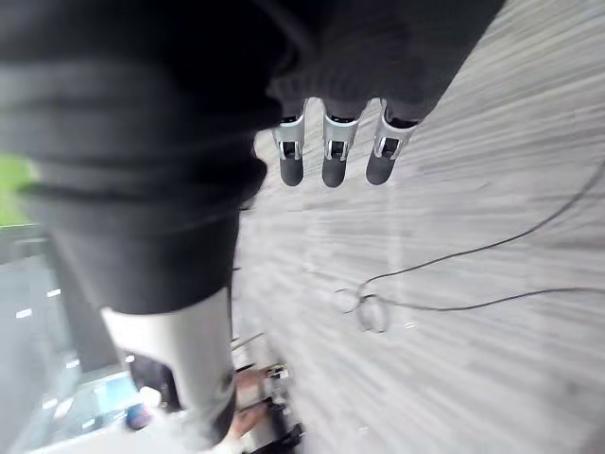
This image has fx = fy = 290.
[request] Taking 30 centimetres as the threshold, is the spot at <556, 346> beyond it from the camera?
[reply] yes
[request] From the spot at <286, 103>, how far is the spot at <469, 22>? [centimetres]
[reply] 5.3 centimetres
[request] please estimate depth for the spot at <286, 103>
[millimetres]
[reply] 96 millimetres
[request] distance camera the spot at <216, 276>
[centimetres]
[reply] 8.2 centimetres
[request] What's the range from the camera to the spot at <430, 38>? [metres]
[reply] 0.069 metres
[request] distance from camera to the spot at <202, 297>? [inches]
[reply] 3.1 inches
